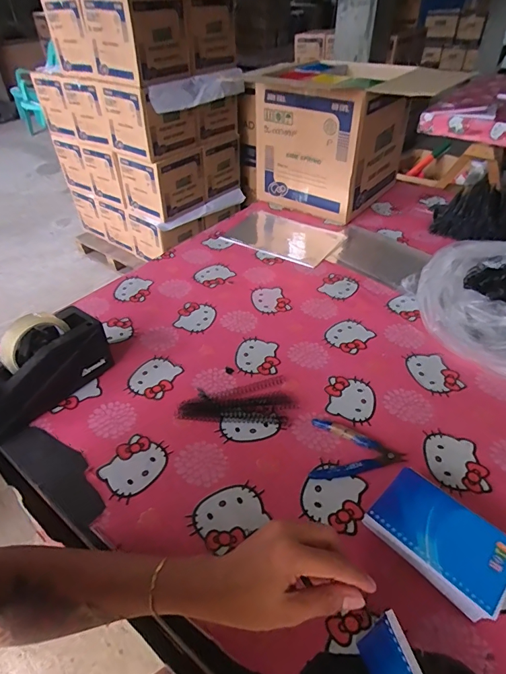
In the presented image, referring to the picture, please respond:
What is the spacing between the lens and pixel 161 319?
2.472 feet

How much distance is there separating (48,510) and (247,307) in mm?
459

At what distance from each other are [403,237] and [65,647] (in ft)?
4.653

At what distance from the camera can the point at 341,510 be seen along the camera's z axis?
48.0 centimetres

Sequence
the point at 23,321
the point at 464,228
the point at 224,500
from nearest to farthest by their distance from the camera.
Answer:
the point at 224,500, the point at 23,321, the point at 464,228

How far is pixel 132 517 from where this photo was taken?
0.476 m

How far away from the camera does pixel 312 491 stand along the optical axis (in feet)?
1.636

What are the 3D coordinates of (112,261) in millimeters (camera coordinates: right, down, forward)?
(-906, -486, 2632)

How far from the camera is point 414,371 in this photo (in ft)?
2.137

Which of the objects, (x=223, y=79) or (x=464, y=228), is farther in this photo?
(x=223, y=79)

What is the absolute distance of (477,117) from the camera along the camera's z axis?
75.74 inches

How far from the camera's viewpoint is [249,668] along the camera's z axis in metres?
0.370

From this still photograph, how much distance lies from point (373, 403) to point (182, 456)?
0.285 metres

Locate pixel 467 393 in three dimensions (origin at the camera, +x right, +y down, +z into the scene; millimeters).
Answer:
(323, 86, 616)

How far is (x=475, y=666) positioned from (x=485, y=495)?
0.181 m

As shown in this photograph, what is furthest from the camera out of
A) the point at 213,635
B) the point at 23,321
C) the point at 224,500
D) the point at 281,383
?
the point at 281,383

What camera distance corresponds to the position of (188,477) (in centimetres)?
51.5

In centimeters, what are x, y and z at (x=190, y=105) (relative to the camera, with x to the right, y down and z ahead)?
(-31.7, -116.4, 206.2)

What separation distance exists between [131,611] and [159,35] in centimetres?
223.9

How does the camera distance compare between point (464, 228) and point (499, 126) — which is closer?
point (464, 228)

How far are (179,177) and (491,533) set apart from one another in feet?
7.029

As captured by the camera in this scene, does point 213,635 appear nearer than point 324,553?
No

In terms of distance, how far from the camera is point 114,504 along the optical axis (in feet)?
1.601
